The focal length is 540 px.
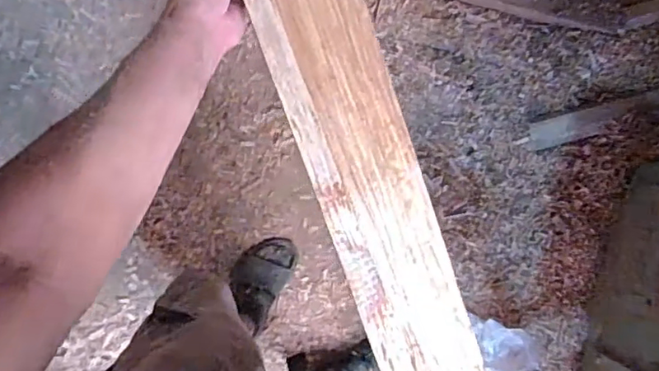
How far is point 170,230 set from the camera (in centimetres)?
131.2

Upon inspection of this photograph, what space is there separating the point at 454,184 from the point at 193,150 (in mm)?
632

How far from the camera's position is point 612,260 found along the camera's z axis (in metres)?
1.229

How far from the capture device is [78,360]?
1.279m

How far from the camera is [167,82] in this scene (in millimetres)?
432

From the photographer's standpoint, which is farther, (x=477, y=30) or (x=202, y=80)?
(x=477, y=30)

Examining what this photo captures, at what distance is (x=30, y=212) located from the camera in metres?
0.351

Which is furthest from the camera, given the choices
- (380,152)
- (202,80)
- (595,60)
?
(595,60)

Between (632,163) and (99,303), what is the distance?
127.6 centimetres

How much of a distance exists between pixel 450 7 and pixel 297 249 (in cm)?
68.1

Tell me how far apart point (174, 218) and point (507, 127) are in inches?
32.63

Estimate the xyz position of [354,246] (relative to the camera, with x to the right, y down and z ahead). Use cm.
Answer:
(2.8, 6.2, 56.9)

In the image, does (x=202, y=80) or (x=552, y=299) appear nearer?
(x=202, y=80)

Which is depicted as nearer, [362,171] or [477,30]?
[362,171]

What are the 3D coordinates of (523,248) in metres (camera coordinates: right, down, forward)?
(0.482, 0.155, 1.310)

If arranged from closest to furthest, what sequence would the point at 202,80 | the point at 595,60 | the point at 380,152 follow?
the point at 202,80, the point at 380,152, the point at 595,60

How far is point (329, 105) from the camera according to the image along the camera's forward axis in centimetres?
53.8

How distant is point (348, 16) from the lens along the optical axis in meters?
0.524

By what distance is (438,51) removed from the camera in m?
1.284

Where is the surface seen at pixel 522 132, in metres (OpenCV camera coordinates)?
(0.484, -0.133, 1.301)

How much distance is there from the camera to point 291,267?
4.272ft

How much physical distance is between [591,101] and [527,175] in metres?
0.238

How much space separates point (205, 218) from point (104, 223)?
0.945 m
